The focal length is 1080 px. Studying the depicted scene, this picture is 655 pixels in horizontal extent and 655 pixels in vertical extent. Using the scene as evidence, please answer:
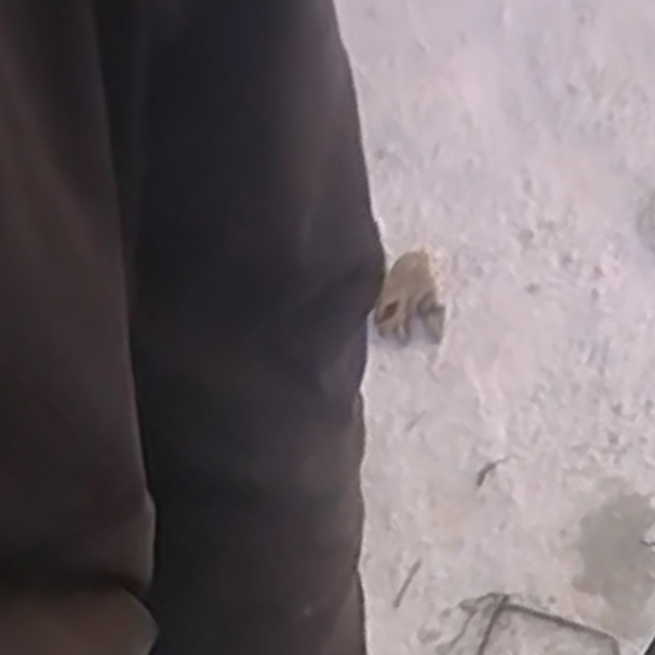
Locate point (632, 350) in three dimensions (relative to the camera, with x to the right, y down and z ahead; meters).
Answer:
(0.444, 0.032, 1.542)

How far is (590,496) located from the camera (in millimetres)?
1403

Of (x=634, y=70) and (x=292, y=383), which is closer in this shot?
(x=292, y=383)

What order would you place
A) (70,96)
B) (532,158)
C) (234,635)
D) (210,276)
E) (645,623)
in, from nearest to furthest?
(70,96), (210,276), (234,635), (645,623), (532,158)

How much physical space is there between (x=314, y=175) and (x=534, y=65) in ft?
5.265

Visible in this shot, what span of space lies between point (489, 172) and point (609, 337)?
336mm

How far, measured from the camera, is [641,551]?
53.19 inches

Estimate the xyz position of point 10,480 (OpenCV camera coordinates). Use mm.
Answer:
(-81, 40, 288)

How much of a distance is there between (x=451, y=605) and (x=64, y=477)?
1.121 metres

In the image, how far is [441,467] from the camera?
1445 mm

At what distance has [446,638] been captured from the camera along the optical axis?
1328mm

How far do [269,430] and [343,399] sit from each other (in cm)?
3.2

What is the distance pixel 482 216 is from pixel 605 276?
8.17 inches

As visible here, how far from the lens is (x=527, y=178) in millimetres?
1732

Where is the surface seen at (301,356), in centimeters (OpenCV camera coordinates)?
(-0.9, 1.1, 40.4)

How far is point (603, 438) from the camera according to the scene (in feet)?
4.821

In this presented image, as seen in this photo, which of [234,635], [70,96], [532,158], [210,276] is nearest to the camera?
[70,96]

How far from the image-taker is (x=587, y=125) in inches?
69.96

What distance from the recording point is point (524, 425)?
1.491m

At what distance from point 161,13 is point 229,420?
16.2 centimetres

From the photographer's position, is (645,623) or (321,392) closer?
(321,392)

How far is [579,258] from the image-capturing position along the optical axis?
5.286 ft
